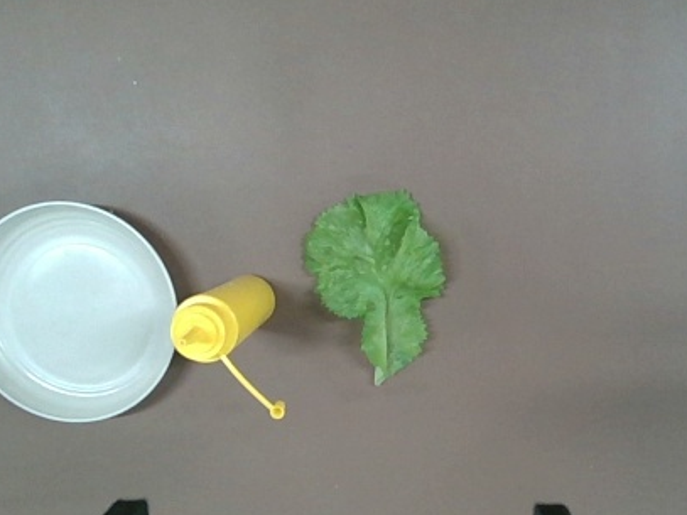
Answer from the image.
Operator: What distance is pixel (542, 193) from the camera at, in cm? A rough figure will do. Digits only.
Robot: 56
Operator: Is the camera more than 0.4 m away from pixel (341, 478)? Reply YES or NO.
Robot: YES.
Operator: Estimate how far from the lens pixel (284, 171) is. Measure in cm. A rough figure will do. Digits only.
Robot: 59
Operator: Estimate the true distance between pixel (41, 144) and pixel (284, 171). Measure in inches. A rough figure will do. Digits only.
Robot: 9
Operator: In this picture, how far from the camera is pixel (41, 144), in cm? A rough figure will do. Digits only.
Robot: 61
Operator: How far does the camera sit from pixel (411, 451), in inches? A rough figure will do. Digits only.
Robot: 24
